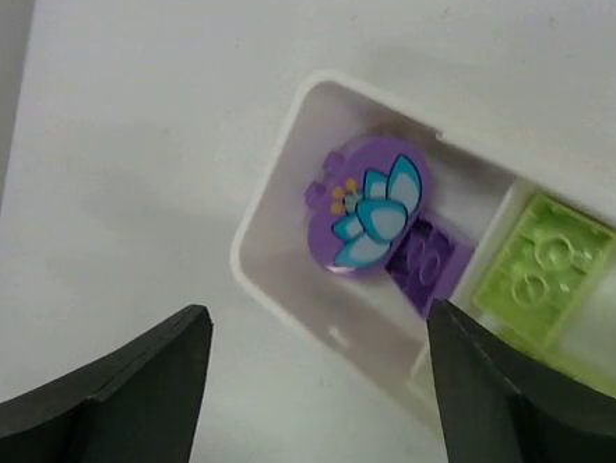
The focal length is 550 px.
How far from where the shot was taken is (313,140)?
0.790ft

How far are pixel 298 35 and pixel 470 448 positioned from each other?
26.6cm

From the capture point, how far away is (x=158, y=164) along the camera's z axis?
1.282 ft

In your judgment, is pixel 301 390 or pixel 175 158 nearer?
pixel 301 390

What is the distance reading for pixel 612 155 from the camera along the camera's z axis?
20.5 centimetres

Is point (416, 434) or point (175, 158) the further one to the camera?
point (175, 158)

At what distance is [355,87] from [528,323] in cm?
10.8

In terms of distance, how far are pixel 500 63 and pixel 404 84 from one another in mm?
48

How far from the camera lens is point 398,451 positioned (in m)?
0.25

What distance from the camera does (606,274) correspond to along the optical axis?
19.6 centimetres

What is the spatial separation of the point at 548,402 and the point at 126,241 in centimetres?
37.0

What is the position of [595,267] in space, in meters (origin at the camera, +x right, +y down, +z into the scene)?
(0.097, 0.012, 0.180)

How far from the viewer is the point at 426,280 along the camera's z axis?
212 millimetres

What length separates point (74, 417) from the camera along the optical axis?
78mm

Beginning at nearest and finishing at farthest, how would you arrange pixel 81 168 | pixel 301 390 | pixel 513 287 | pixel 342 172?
pixel 513 287, pixel 342 172, pixel 301 390, pixel 81 168

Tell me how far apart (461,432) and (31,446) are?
7.9cm

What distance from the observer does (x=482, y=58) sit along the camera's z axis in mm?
244

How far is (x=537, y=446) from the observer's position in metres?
0.07

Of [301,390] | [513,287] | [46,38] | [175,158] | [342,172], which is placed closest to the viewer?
[513,287]

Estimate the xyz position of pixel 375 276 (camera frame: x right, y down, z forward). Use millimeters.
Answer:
(33, 22, 266)

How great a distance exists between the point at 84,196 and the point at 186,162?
127 millimetres

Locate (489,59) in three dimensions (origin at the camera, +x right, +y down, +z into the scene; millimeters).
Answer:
(81, -76, 242)
